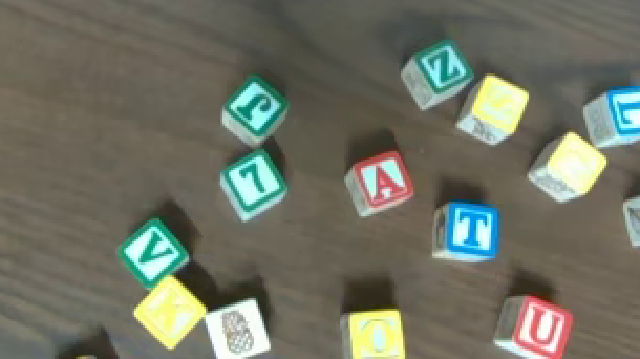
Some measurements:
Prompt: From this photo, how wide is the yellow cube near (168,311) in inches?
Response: 1.2 inches

